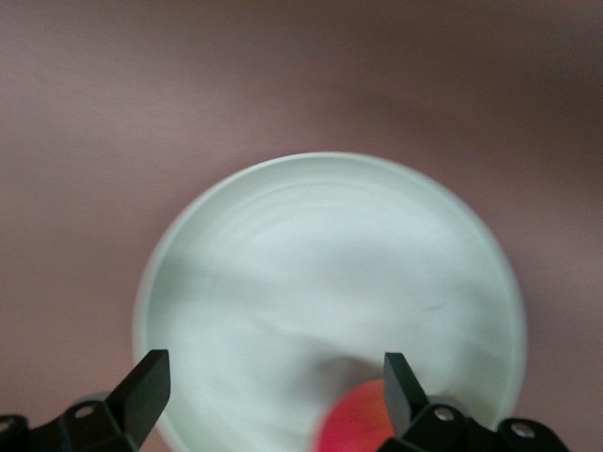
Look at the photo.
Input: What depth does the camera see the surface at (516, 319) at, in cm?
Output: About 21.9 centimetres.
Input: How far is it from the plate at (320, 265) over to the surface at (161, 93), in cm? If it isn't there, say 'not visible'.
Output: About 15.5 centimetres.
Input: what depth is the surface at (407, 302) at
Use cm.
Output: About 23.3 centimetres.
